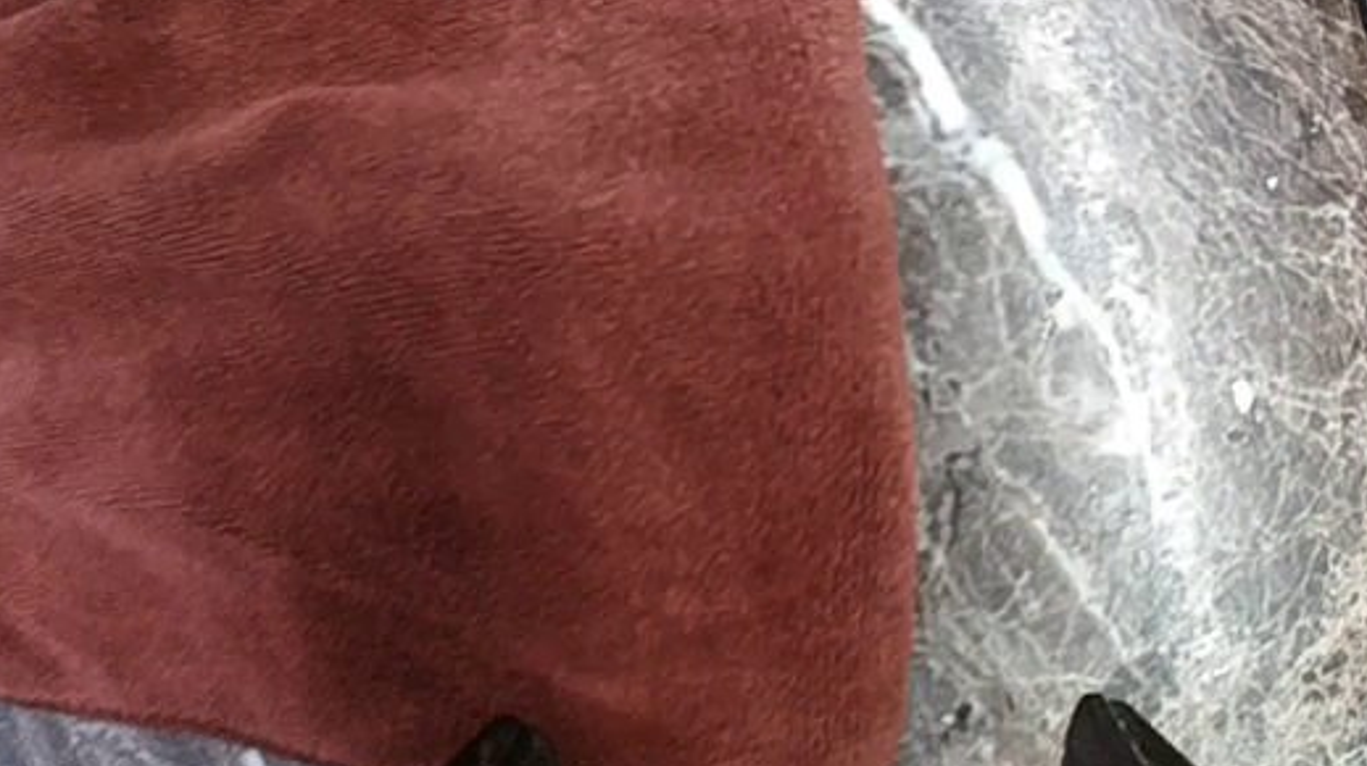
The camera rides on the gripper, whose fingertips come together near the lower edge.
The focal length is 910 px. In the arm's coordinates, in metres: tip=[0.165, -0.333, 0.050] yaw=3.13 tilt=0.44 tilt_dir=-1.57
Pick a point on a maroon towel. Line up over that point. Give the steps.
Maroon towel: at (441, 380)
Spot straight below the gripper: (813, 683)
Gap right in the picture: about -0.049 m
Gap up in the picture: about 0.041 m
Picture right, in the arm's axes = (cos(yaw), sin(yaw)) = (cos(3.13), sin(3.13)) = (-1.000, 0.012)
Picture up, in the arm's axes = (-sin(yaw), cos(yaw)) = (-0.012, -1.000)
Move = gap right * picture right + gap up * picture up = -0.049 * (-1.000, 0.012) + 0.041 * (-0.012, -1.000) = (0.049, -0.042) m
Target = tip + move = (0.165, -0.333) + (0.049, -0.042) = (0.214, -0.375) m
Length of the move = sqrt(0.049^2 + (-0.042)^2) = 0.065 m
Lined up already (within 0.02 m)? 0.065 >= 0.02, so no
